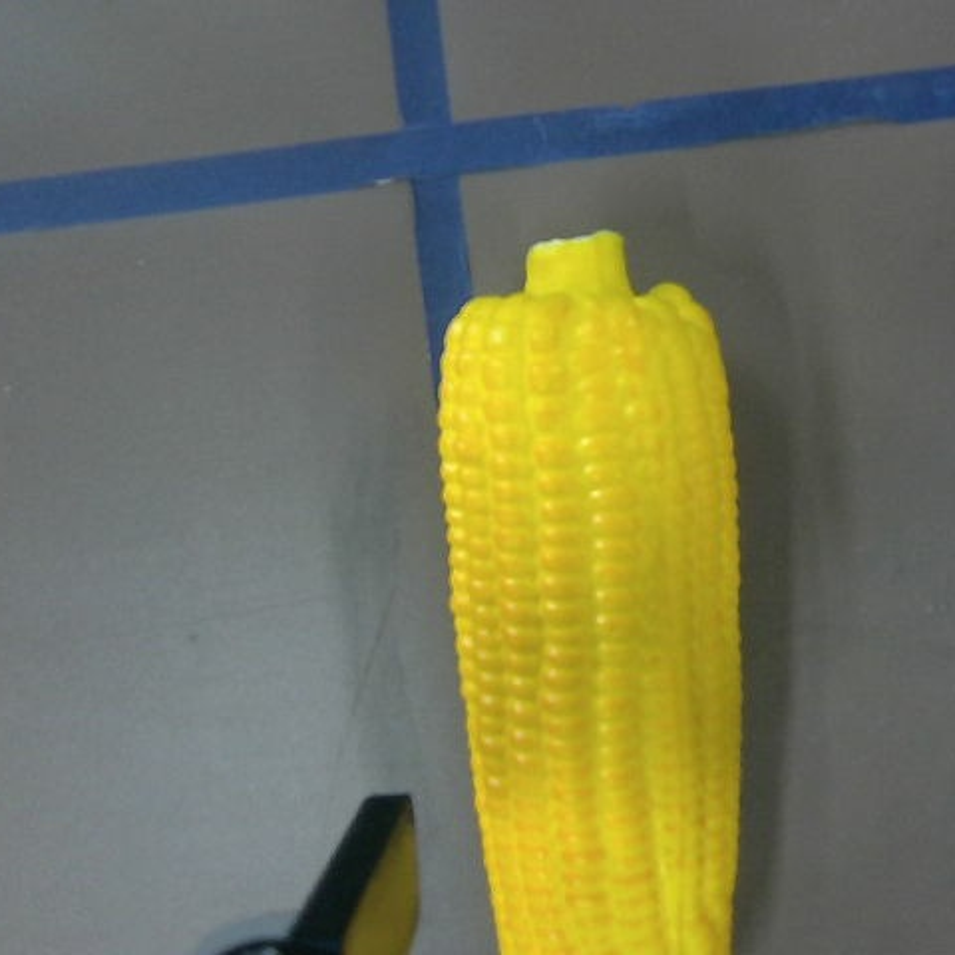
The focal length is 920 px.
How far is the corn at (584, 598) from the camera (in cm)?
15.7
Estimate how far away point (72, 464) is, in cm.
19.2
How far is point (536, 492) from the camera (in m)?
0.14
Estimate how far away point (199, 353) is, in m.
0.19
